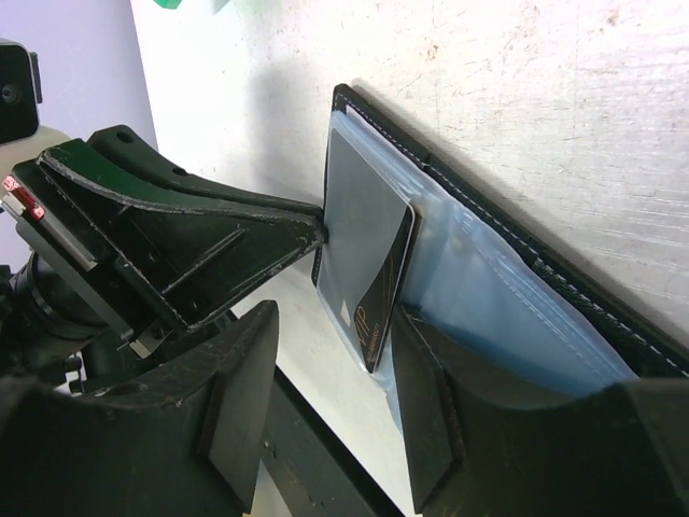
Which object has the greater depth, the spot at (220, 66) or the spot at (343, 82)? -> The spot at (220, 66), I'd say.
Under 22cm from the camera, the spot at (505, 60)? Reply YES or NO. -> YES.
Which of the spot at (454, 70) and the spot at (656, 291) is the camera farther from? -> The farther one is the spot at (454, 70).
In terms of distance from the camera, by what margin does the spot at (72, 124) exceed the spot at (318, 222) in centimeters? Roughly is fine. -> Looks like 45cm.
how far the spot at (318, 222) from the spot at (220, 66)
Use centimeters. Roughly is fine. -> ~18cm
